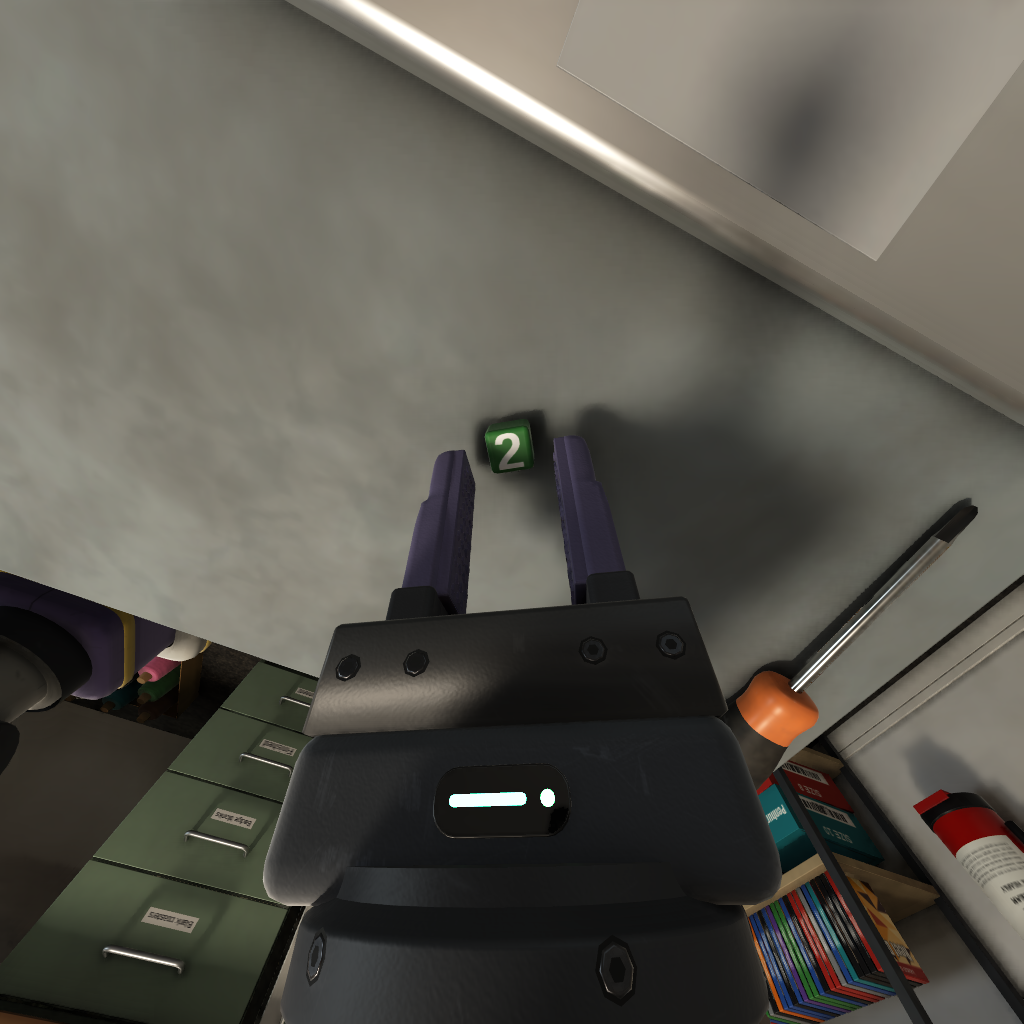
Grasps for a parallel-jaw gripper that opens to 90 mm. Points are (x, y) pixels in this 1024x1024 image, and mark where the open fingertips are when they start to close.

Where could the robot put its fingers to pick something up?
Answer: [[463, 450], [561, 431]]

